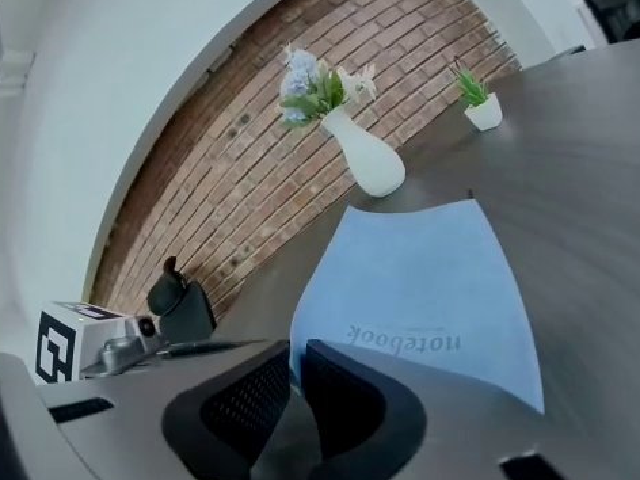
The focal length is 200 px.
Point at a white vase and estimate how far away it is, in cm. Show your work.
Position in the image: (377, 168)
Edges: (348, 165), (376, 137)
Size in the image = sqrt((376 - 348)^2 + (165 - 137)^2) = 40 px
Physical size: about 7.8 cm
Distance from the camera = focal length * physical size / size in the image = 200 * 7.8 / 40 = 39.0 cm
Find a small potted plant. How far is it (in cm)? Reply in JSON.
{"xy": [479, 115], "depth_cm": 25.2}
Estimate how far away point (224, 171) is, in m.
0.70
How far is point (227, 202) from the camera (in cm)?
74.5
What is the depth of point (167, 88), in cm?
49.2
